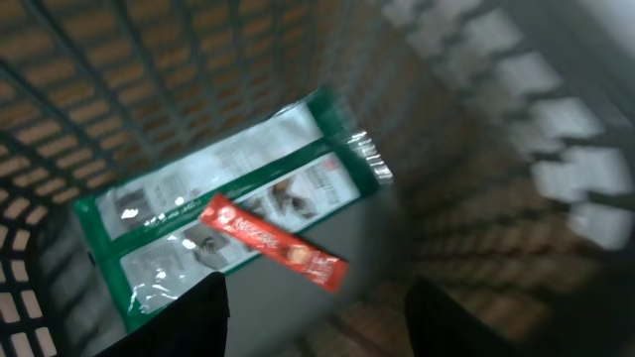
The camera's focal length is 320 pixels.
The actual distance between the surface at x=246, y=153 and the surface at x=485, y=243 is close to 262 millimetres.
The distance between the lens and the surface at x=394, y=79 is 306 millimetres.
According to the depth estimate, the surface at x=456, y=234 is 291 millimetres from the camera.
